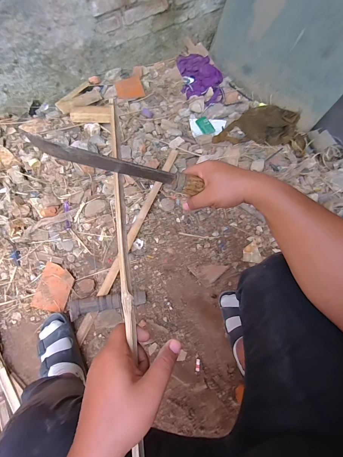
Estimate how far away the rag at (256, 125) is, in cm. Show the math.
Edges: (214, 136), (292, 139)
Actual size ≈ 33.8 cm
Apparent size = √((292 - 214)² + (139 - 136)²) = 78 px
Focal length ≈ 230 px
Distance from the camera = focal length · actual size / apparent size = 230 · 33.8 / 78 = 99.7 cm
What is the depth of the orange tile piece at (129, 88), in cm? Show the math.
Edges: (116, 92), (142, 84)
Actual size ≈ 13.5 cm
Apparent size = √((142 - 116)² + (92 - 84)²) = 27 px
Distance from the camera = focal length · actual size / apparent size = 230 · 13.5 / 27 = 115.0 cm
